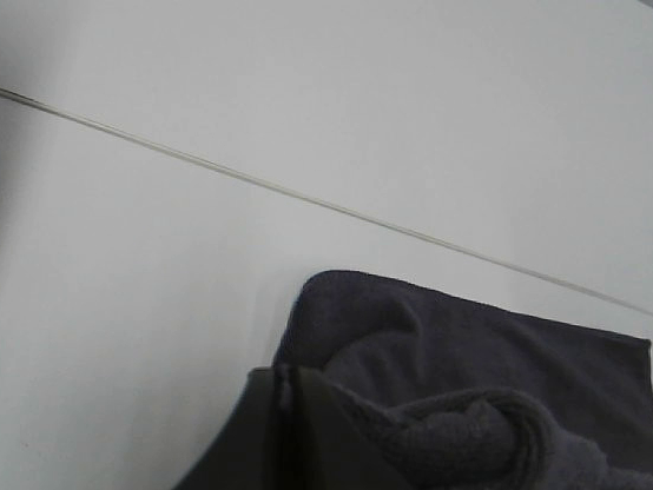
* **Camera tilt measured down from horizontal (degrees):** 47
